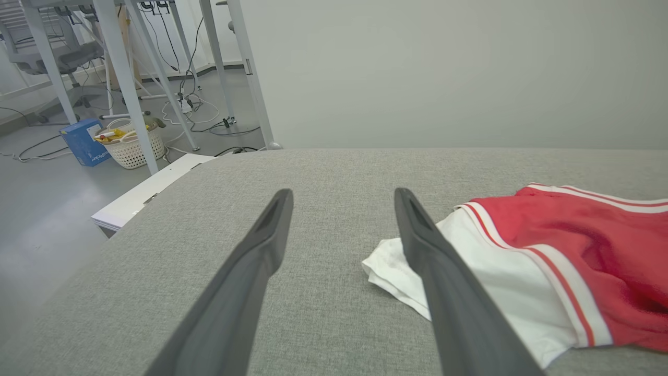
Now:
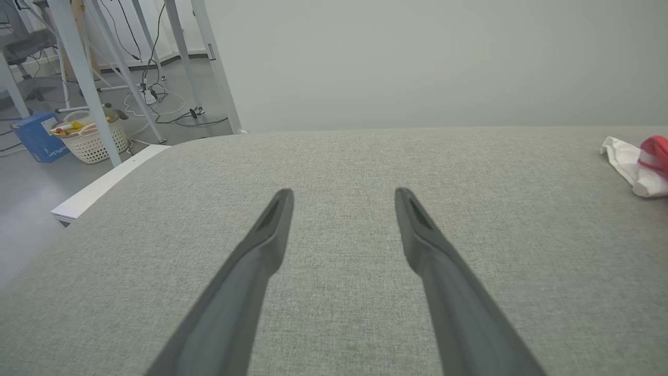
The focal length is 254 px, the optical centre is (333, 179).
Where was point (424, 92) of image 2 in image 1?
[466, 107]
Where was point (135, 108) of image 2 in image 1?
[172, 117]
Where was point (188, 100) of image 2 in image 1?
[221, 109]
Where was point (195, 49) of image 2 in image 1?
[230, 60]
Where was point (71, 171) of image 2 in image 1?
[111, 175]
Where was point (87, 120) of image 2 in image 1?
[128, 128]
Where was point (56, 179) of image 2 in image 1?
[97, 183]
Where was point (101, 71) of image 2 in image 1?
[142, 80]
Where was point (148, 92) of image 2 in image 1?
[184, 101]
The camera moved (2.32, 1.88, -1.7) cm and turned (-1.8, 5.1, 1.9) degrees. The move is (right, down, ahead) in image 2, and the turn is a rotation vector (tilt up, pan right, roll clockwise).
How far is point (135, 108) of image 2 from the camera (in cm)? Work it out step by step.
Match in image 1: (172, 117)
Lens distortion: small
Corrected for the turn = (172, 117) rotated by (1.8, -5.1, -1.9) degrees = (134, 110)
Shift in y = 110 − 108 = 2 px, too small to triangulate
Depth ≈ 162.9 cm
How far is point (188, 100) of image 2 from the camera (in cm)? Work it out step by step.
Match in image 1: (221, 109)
Lens distortion: small
Corrected for the turn = (221, 109) rotated by (1.8, -5.1, -1.9) degrees = (189, 101)
Shift in x = 189 − 188 = 1 px, too small to triangulate
Depth ≈ 168.8 cm
